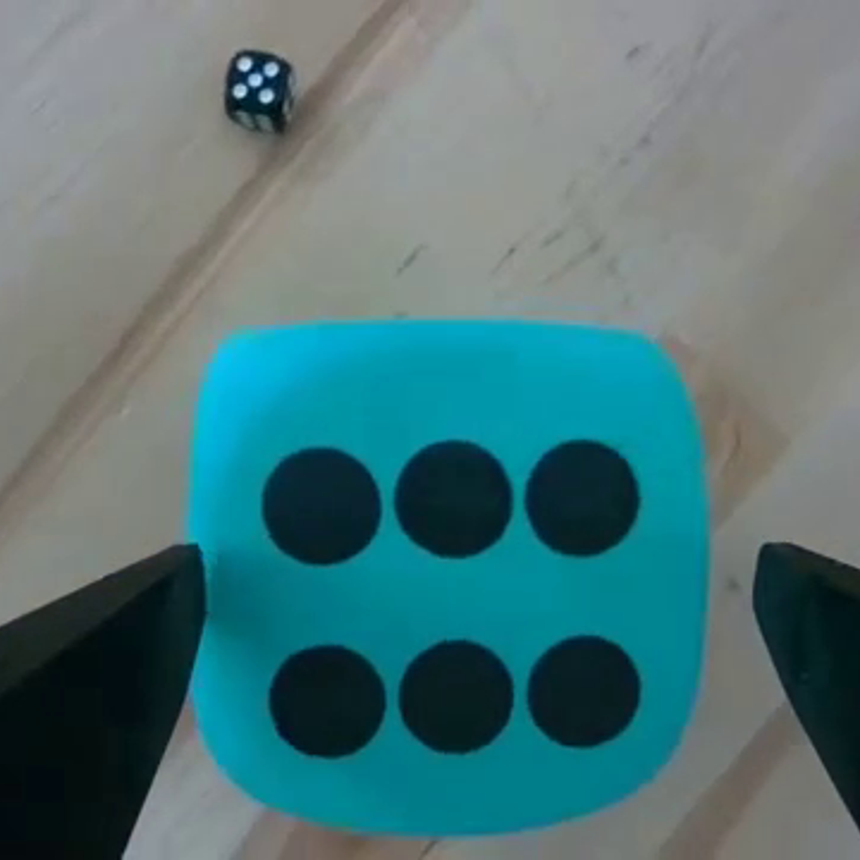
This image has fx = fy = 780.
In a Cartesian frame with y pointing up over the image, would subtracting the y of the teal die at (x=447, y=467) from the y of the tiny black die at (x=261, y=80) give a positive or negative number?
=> positive
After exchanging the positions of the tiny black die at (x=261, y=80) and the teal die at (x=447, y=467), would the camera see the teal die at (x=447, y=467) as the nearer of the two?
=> no
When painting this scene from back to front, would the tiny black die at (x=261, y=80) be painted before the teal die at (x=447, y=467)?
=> yes
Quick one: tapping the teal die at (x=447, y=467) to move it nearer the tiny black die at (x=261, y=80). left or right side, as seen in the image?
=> right
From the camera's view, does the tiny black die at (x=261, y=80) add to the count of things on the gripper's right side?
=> no
